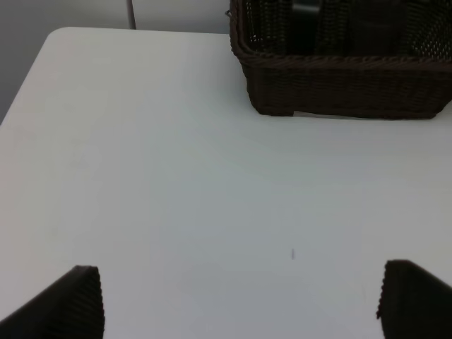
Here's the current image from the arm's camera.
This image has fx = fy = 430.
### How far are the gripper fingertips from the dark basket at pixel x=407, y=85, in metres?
0.426 m

